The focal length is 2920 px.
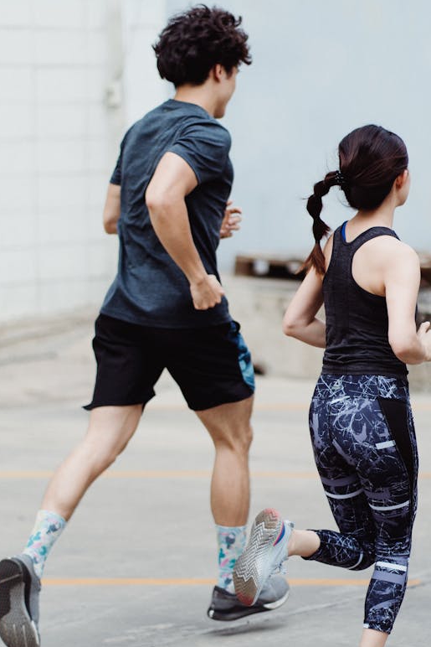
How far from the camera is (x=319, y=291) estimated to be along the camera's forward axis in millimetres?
8440

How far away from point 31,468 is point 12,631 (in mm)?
5675

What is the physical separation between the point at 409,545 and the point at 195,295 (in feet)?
4.04

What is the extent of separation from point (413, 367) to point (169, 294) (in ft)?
27.2

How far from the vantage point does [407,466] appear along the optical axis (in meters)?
8.02

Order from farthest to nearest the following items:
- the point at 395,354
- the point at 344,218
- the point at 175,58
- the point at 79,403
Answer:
the point at 344,218
the point at 79,403
the point at 175,58
the point at 395,354

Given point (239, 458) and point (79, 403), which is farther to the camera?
point (79, 403)

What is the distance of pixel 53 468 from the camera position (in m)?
14.2

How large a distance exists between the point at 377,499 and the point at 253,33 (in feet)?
43.1

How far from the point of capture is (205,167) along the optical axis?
9012mm

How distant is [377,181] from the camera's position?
7.93 m

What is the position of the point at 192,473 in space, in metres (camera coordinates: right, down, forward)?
(-0.11, 0.71, 13.84)

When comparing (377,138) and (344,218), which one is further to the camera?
(344,218)

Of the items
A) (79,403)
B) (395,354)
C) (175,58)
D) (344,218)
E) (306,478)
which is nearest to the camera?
(395,354)

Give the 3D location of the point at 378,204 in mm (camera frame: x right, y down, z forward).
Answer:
(451, -329, 8078)

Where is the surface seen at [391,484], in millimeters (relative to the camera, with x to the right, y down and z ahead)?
(483, 443, 8032)

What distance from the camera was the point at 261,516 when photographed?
810 centimetres

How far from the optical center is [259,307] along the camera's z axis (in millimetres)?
18965

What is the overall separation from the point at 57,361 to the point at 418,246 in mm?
5988

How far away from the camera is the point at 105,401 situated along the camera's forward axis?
937 centimetres

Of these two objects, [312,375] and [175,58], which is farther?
[312,375]

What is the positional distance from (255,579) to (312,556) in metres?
0.31

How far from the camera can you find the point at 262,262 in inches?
873
